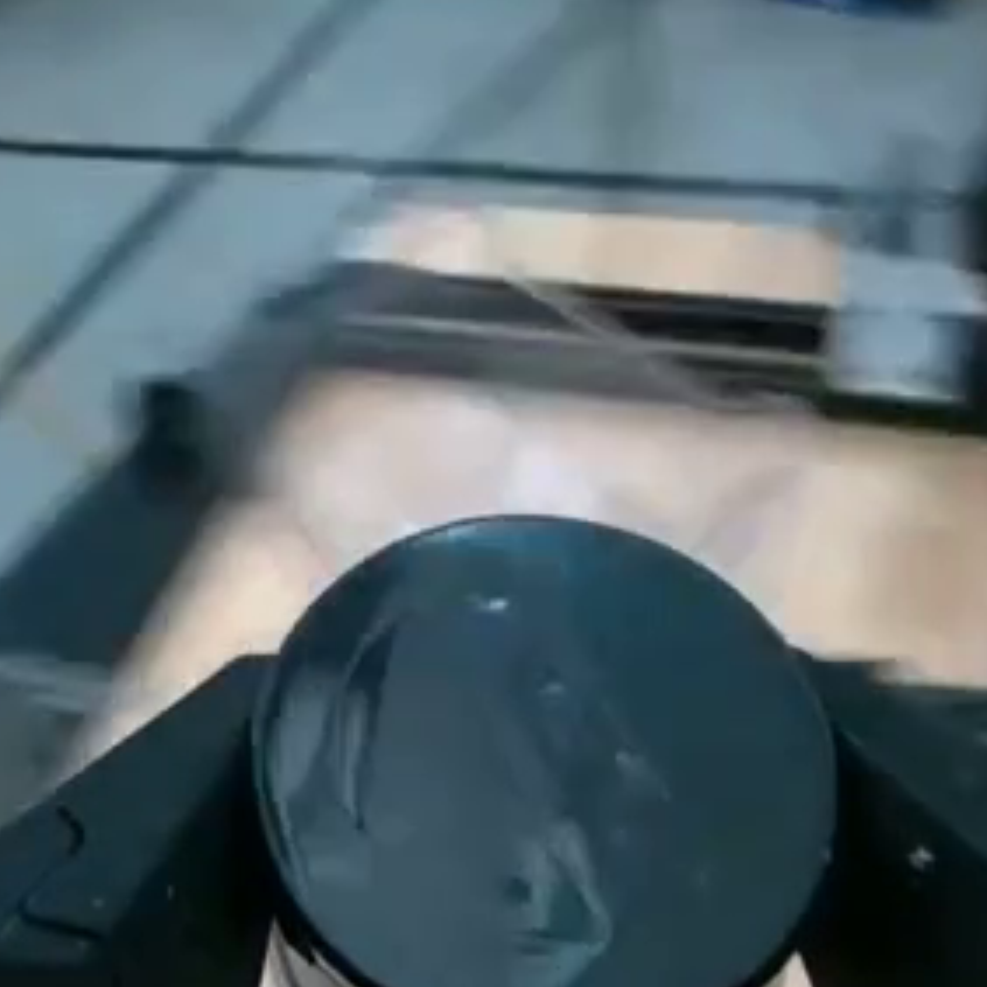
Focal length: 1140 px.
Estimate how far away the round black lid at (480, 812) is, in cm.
7.9
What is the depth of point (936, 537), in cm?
48.6
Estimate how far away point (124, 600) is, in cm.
50.5
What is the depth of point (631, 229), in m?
0.678
